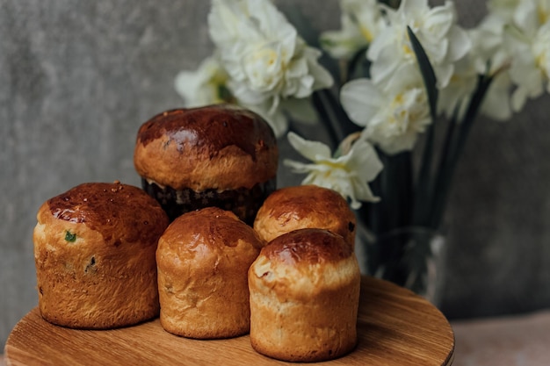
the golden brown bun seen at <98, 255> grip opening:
3.1 inches
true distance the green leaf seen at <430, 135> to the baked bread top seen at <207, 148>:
9.8 inches
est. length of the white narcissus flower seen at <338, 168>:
2.7 inches
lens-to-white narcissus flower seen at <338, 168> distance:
30.3 inches
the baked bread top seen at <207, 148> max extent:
3.7 inches
